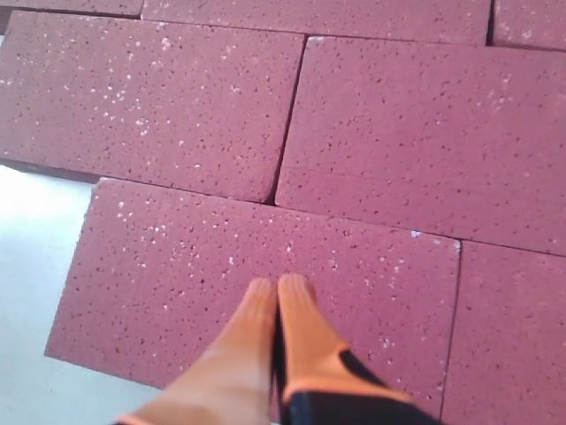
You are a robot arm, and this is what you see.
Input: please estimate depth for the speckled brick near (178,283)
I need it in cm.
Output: 27.2 cm from the camera.
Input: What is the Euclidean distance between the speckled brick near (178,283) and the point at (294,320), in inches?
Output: Close to 7.7 in.
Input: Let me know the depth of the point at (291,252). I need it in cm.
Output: Its depth is about 26.2 cm.
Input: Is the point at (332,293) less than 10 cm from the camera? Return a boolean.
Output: false
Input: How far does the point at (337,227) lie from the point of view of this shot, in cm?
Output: Somewhere near 26.0 cm.
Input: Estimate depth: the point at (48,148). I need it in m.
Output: Approximately 0.313 m.
